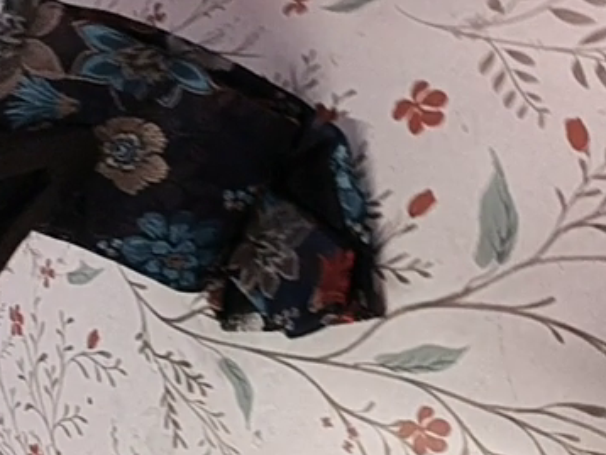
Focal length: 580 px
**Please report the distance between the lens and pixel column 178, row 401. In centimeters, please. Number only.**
21.7

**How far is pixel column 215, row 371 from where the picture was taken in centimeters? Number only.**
20.7

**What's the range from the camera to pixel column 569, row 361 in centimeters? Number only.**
13.6

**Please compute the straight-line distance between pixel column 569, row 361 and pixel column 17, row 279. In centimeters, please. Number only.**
28.7

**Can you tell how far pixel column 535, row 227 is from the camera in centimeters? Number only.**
14.5

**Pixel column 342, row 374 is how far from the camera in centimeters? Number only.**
17.6

